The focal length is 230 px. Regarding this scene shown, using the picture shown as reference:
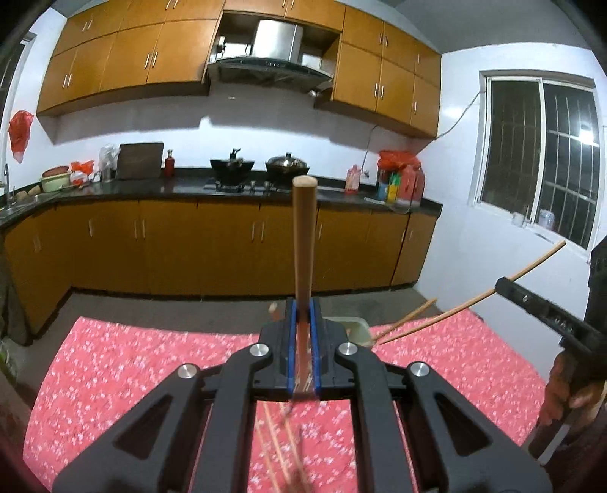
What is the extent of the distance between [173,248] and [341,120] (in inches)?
67.80

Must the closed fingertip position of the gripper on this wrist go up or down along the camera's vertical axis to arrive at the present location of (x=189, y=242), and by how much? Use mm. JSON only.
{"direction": "up", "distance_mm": 65}

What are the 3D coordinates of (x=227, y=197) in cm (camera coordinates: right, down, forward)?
(-43.8, -29.6, 129.8)

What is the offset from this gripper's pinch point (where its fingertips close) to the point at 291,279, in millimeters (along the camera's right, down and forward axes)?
(-81, 195, 1521)

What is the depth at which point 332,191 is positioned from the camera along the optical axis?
1.862 metres

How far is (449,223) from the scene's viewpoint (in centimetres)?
174.1

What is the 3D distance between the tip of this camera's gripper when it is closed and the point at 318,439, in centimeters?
30.8

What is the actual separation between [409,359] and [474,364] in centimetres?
20.9

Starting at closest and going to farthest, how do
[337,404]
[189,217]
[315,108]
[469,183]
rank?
[337,404] < [189,217] < [469,183] < [315,108]

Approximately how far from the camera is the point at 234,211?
1342 millimetres

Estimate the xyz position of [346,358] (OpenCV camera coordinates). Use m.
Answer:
(0.015, 0.038, 0.072)

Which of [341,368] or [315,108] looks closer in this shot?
[341,368]

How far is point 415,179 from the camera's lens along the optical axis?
185.9 centimetres

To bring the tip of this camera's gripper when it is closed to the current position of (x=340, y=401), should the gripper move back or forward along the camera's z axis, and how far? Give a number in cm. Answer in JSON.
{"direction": "forward", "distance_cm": 22.4}

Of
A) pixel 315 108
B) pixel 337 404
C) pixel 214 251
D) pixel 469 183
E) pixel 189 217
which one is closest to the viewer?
pixel 337 404

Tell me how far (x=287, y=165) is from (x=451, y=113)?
1.619m

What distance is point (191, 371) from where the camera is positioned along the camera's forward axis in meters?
0.062

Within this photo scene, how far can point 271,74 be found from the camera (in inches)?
50.72

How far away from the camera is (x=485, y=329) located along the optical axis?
0.584 meters

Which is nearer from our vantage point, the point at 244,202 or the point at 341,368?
the point at 341,368

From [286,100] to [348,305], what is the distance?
175.1 cm

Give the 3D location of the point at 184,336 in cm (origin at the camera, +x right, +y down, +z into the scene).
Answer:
(-25.6, 19.4, 43.5)

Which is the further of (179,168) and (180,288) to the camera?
(179,168)

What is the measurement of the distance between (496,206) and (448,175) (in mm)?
541

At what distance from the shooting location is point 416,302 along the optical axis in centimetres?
190.4

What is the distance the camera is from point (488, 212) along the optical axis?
4.474 feet

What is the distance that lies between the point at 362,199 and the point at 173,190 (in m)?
1.340
